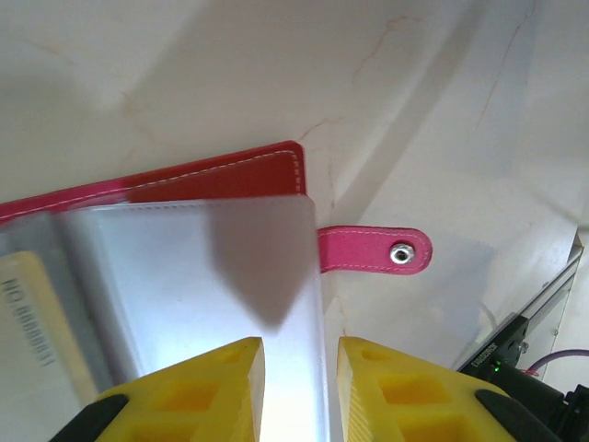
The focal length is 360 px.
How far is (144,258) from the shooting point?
9.9 centimetres

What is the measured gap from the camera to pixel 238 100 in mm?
112

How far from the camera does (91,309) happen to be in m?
0.093

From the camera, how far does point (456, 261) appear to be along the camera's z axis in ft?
0.819

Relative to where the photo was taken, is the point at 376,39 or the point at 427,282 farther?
the point at 427,282

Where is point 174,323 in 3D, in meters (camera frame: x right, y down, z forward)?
(-0.037, 0.032, 0.110)

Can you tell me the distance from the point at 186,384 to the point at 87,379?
1.63 inches

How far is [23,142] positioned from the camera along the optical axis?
0.081 metres

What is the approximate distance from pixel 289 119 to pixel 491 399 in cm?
9.9

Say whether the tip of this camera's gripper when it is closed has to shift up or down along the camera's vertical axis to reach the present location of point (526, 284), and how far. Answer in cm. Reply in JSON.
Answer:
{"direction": "down", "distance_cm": 3.4}

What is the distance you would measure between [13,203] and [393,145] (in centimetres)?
14.3

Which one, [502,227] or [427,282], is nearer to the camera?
[427,282]

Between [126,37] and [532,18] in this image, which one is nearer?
[126,37]

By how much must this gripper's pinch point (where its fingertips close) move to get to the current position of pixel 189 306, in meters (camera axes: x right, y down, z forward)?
(-0.034, -0.008, 0.018)

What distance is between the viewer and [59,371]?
8.8cm

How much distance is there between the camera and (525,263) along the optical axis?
0.359 meters

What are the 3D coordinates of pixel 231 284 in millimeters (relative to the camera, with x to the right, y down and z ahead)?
(-21, 21, 119)

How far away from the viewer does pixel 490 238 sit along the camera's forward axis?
0.278 m

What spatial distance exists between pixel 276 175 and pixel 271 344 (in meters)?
0.067

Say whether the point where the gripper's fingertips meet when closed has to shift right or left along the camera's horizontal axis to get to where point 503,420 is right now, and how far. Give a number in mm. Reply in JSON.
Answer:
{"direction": "right", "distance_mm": 31}

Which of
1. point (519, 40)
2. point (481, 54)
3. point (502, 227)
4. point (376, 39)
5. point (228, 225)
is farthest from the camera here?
point (502, 227)

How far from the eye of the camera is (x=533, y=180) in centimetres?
30.4

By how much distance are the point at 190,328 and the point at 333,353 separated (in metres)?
0.095

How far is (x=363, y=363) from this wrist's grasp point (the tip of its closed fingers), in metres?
0.023

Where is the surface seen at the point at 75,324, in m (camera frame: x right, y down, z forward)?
(-0.055, 0.026, 0.090)

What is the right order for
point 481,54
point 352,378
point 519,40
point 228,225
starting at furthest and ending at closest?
point 519,40 → point 481,54 → point 228,225 → point 352,378

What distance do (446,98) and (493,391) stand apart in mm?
159
